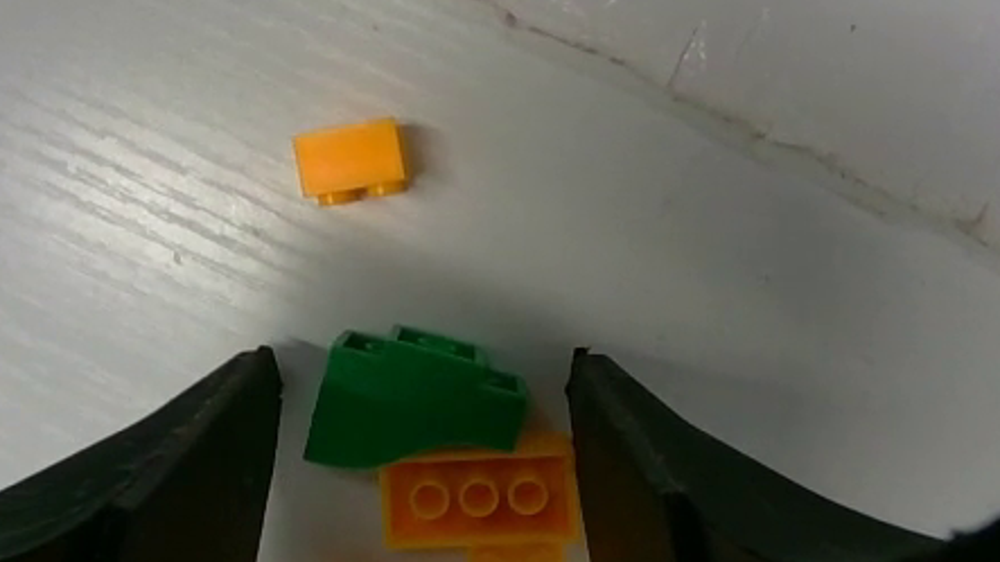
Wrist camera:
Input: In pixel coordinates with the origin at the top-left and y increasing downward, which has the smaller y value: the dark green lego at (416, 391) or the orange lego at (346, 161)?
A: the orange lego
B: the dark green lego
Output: A
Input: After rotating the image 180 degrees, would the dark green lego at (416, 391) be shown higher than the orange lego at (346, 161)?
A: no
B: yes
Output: B
